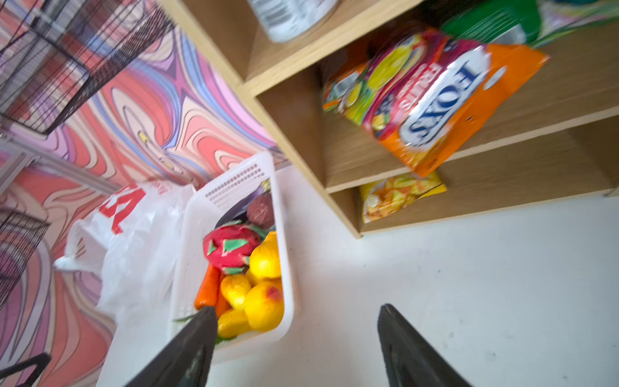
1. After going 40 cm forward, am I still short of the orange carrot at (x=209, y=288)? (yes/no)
no
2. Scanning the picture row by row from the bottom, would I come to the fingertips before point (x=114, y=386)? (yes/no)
No.
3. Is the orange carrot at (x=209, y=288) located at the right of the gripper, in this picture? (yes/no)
no
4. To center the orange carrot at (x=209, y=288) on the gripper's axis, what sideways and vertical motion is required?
The gripper should go 176 mm left and 276 mm down.
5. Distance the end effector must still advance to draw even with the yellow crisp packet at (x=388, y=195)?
Still 260 mm.
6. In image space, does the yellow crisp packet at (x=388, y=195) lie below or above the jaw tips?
In the camera image, the yellow crisp packet at (x=388, y=195) is above the jaw tips.
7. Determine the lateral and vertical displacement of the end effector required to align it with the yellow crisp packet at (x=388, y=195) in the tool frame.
Move 157 mm right and 81 mm down.
